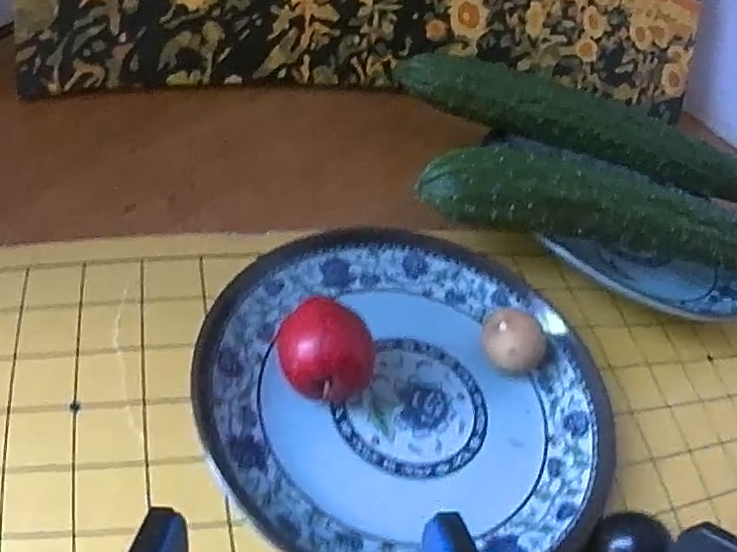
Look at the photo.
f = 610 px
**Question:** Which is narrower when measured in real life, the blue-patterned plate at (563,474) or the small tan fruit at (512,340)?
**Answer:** small tan fruit

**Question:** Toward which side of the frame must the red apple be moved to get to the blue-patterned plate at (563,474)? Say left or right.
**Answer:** right

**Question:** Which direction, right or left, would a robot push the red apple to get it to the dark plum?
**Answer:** right

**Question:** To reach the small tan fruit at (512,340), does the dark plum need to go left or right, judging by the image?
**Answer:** left

